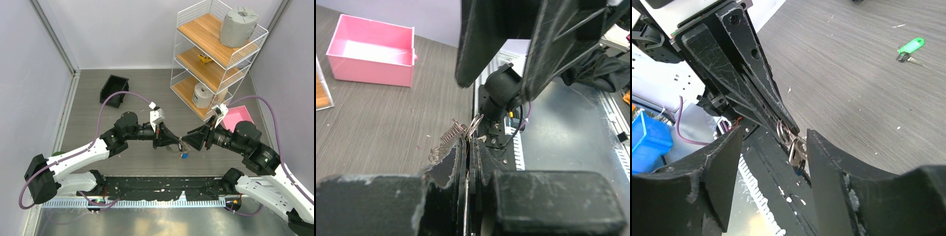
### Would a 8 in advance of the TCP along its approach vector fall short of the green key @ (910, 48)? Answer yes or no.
Yes

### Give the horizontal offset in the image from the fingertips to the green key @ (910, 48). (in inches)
10.8 in to the right

